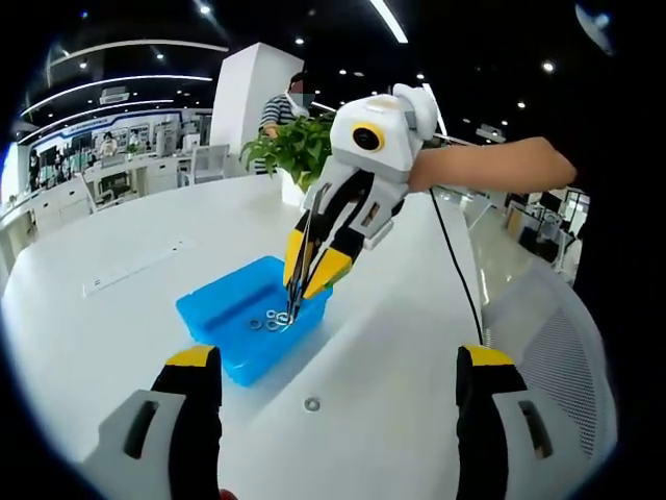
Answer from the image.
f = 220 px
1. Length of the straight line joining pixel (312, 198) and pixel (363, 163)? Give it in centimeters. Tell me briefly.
Straight-line distance, pixel (312, 198) to pixel (363, 163): 5.6 centimeters.
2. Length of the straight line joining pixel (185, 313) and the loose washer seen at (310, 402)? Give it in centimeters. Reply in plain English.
Straight-line distance, pixel (185, 313) to the loose washer seen at (310, 402): 17.2 centimeters.
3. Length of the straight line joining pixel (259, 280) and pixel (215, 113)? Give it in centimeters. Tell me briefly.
Straight-line distance, pixel (259, 280) to pixel (215, 113): 378.3 centimeters.
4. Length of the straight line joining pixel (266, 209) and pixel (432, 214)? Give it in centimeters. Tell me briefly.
Straight-line distance, pixel (266, 209) to pixel (432, 214): 79.6 centimeters.
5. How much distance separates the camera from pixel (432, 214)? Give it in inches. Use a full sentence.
Pixel (432, 214) appears at a camera distance of 40.7 inches.
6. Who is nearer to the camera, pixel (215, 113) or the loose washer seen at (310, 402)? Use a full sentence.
Of the two, pixel (215, 113) and the loose washer seen at (310, 402), the one nearest the camera is the loose washer seen at (310, 402).
